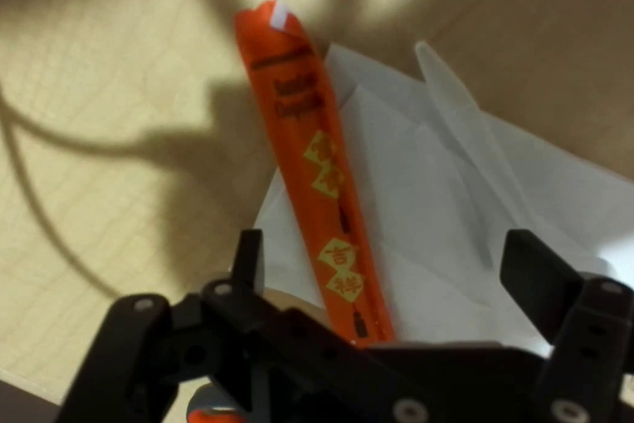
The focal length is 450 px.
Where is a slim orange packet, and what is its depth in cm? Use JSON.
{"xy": [285, 67], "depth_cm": 14.2}
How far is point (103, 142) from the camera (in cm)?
16.8
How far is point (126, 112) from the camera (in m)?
0.162
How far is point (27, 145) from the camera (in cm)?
17.1
